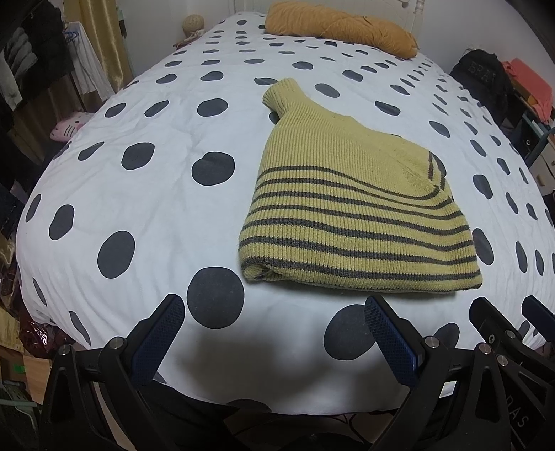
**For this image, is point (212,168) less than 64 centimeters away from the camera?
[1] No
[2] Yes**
2

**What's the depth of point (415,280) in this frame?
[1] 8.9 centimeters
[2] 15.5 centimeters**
2

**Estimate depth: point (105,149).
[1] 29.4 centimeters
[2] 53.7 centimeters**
1

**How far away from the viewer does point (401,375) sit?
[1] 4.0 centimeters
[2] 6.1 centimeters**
2

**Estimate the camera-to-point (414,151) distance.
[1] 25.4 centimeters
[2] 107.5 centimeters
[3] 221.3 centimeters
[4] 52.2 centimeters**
1

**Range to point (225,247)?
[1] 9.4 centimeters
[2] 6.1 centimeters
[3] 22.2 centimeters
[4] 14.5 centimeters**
3

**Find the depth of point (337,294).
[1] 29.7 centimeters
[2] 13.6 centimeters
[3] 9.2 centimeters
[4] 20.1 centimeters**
4

